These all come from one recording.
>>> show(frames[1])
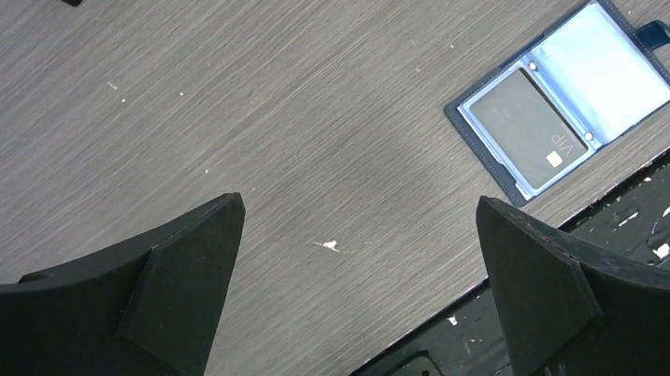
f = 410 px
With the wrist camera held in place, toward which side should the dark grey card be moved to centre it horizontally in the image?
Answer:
left
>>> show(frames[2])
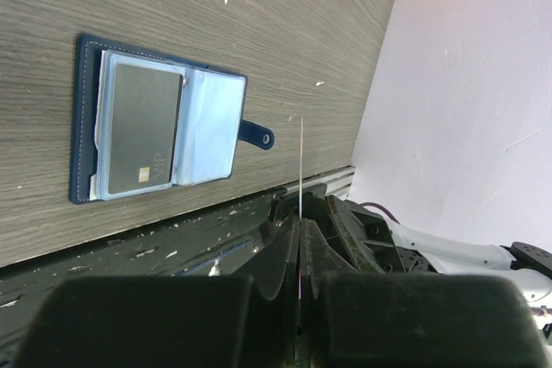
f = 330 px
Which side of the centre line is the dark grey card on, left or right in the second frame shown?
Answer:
left
